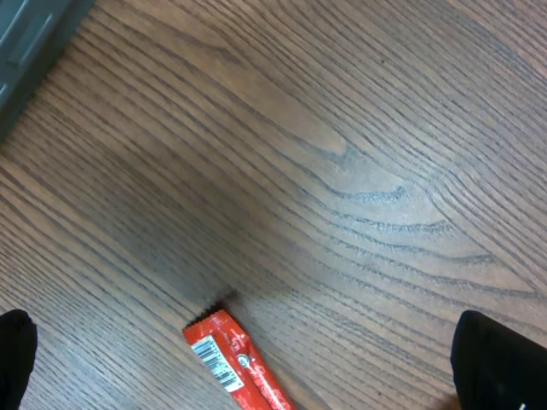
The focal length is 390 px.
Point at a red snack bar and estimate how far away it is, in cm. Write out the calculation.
Position in the image: (217, 338)
Edges: (221, 383), (258, 354)
Span in pixels = √((258 - 221)² + (383 - 354)²) = 47 px
Real span ≈ 2.7 cm
Depth = focal length × real span / span in pixels = 390 × 2.7 / 47 = 22.4 cm
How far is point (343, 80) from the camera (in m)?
0.210
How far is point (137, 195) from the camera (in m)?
0.220
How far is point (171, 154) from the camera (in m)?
0.217
